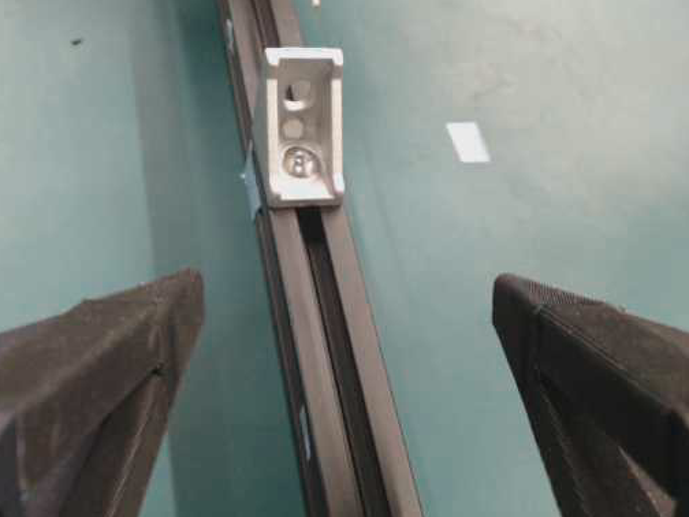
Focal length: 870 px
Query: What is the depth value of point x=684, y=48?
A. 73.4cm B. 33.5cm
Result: B
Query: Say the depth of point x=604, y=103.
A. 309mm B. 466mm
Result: A
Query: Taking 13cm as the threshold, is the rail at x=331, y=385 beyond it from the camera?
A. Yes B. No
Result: A
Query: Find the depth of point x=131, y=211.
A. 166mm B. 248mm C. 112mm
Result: B
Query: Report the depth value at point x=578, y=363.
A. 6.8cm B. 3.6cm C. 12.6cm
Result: C
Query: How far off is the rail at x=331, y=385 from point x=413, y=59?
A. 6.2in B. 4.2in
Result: A
